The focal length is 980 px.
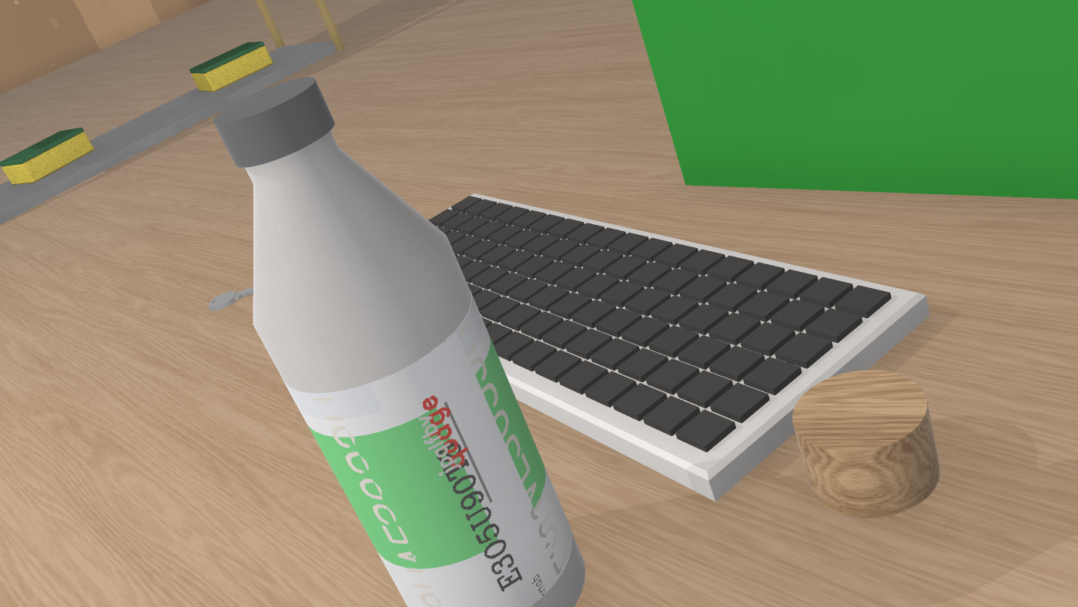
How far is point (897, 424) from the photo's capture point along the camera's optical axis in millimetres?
318

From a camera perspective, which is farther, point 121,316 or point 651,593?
point 121,316

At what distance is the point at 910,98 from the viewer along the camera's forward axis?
478 millimetres

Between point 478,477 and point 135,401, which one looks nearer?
point 478,477

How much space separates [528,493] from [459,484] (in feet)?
0.09

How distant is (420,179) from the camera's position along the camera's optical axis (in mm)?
800

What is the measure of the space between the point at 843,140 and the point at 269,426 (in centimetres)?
33.9

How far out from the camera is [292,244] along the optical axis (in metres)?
0.27

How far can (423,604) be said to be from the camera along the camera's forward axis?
0.32 metres

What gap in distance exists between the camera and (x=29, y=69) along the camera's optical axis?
2.69 meters

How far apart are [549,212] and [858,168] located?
0.19 meters

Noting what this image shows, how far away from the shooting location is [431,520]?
11.81 inches

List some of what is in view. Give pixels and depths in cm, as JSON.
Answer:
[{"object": "key", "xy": [228, 299], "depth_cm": 70.0}, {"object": "cylinder", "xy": [867, 444], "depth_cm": 31.5}]

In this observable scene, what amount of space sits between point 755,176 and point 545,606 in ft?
1.06

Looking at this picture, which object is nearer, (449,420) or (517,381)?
(449,420)

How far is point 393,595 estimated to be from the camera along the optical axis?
0.37 m

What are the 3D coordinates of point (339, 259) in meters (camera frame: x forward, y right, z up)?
(0.268, -0.054, 0.012)

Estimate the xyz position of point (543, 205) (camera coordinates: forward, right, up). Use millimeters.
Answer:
(662, 3, 66)
